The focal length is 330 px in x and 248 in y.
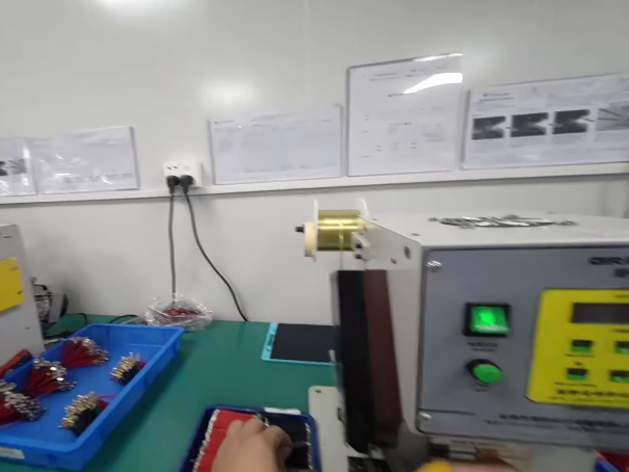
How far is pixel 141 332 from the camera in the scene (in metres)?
0.682

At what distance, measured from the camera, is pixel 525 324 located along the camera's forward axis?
0.256m

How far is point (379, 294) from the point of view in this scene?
326 mm

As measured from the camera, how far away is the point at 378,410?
0.983 feet

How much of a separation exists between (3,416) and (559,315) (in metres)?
0.698

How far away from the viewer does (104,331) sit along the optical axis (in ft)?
2.197

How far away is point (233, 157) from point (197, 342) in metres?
0.587

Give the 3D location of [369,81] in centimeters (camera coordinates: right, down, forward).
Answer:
(10.2, -42.3, 72.3)

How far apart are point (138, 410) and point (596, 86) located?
112.8 cm

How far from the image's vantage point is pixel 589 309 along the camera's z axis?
257mm

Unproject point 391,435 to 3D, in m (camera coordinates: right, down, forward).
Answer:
(0.060, 0.224, 0.305)

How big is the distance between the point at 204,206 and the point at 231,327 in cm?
42.5

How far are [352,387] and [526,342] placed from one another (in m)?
0.142

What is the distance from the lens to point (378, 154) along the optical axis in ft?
2.512

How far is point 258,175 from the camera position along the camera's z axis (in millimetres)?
773

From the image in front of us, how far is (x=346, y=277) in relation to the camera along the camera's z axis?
0.332m

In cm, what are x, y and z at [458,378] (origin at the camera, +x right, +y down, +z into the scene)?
(9.5, 13.1, 26.3)
